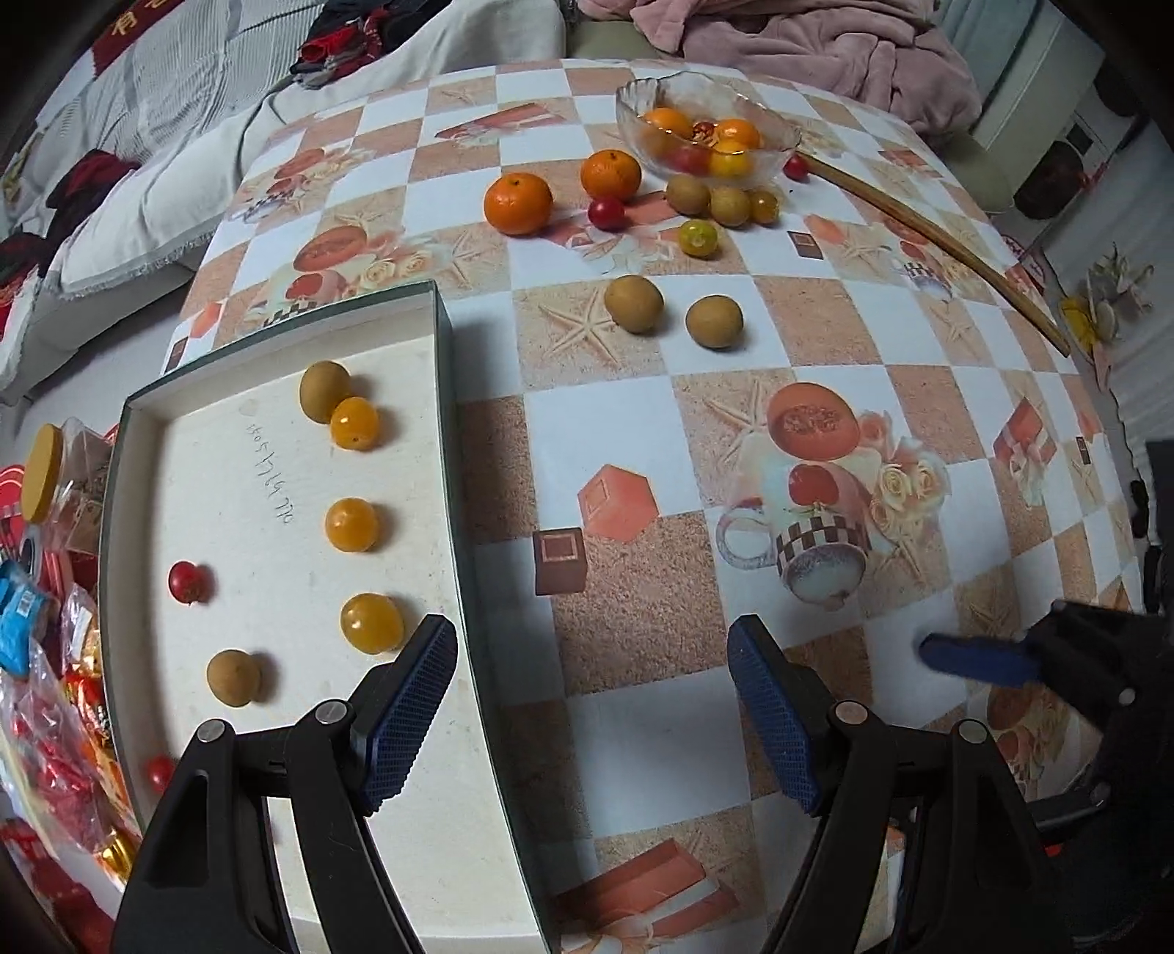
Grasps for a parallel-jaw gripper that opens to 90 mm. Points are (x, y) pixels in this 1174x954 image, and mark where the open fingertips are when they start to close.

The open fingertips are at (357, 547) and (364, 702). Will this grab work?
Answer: No

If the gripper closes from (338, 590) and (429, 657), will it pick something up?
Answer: Yes

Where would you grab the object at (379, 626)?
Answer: [[380, 680], [384, 568]]

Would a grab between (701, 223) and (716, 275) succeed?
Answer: Yes

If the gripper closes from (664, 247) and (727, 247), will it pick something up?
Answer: Yes

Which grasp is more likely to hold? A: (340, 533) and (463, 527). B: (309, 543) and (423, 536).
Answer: B

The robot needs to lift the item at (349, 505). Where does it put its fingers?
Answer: [[321, 531], [407, 532]]

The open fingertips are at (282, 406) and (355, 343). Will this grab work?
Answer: No

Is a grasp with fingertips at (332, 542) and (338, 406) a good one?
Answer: No

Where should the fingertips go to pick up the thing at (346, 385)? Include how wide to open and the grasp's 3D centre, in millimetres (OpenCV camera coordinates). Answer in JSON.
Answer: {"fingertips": [[308, 452], [386, 384]], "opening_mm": 48, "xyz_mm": [-111, -38, 183]}

